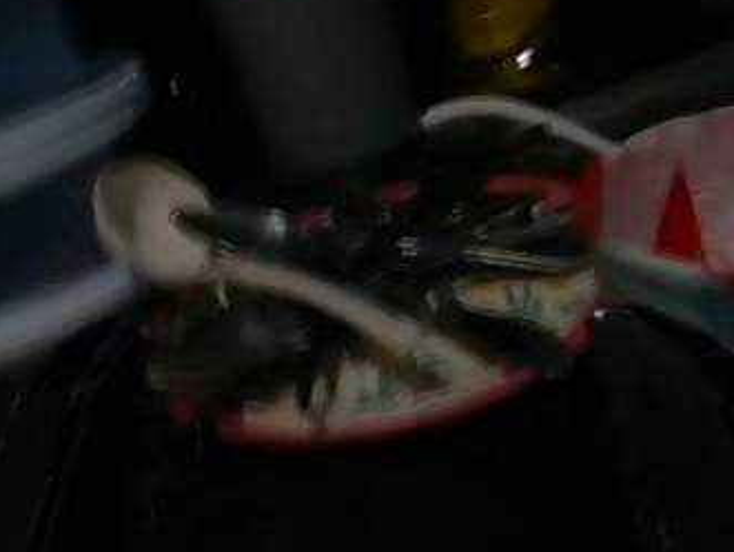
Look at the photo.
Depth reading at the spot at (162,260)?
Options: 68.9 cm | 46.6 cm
46.6 cm

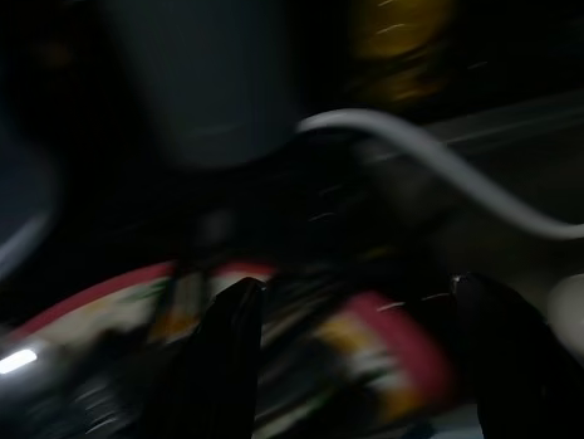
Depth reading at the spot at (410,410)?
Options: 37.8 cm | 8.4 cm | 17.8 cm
17.8 cm

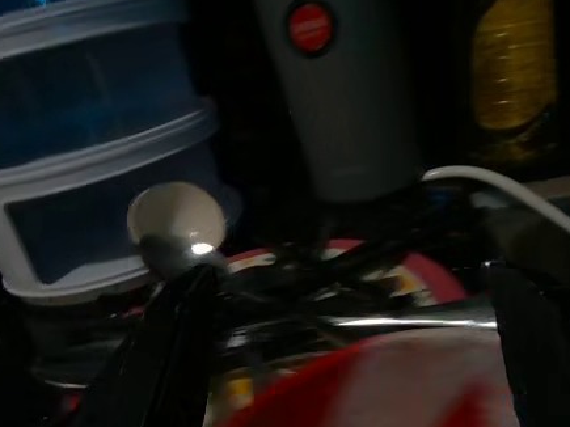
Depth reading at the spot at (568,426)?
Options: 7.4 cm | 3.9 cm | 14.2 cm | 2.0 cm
7.4 cm

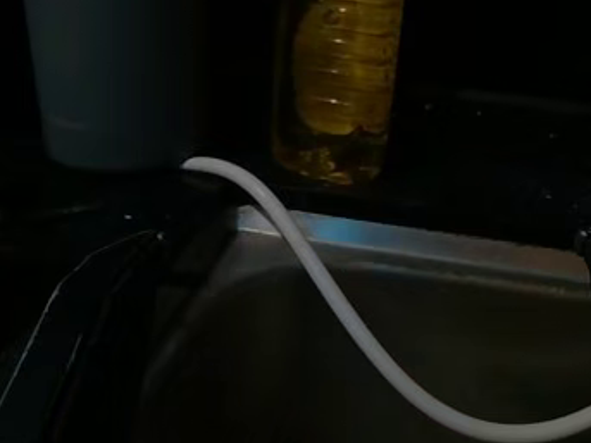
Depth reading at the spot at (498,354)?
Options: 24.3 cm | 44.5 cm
44.5 cm

